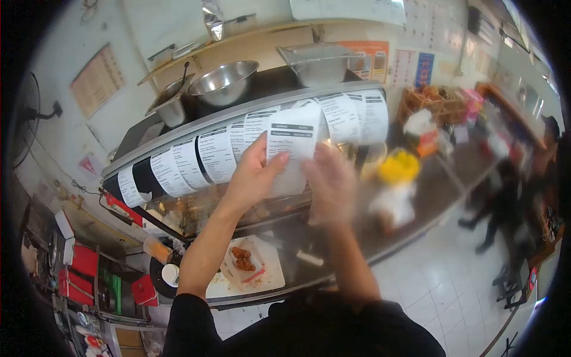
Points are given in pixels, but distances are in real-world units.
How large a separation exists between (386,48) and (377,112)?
737 mm

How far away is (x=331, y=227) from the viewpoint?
12.52 inches

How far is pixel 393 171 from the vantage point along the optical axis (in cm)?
91.0

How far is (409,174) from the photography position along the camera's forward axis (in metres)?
0.906

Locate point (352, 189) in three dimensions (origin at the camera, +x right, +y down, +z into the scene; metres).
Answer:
(0.109, 0.021, 0.312)

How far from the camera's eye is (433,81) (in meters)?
0.897

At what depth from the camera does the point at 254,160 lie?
274 millimetres

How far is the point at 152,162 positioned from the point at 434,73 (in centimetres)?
165.5

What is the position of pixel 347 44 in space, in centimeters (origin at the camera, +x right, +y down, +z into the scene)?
(28.4, -66.1, 70.3)

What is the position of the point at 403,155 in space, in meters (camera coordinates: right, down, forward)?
(0.724, -0.140, 1.015)

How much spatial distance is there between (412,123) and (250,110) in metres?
1.152

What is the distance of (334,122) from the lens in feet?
1.276

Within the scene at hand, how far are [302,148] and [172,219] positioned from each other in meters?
0.724

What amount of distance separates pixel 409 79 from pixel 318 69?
3.270 feet

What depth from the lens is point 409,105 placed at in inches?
39.20

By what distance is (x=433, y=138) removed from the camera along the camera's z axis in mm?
966

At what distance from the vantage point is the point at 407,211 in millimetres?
782
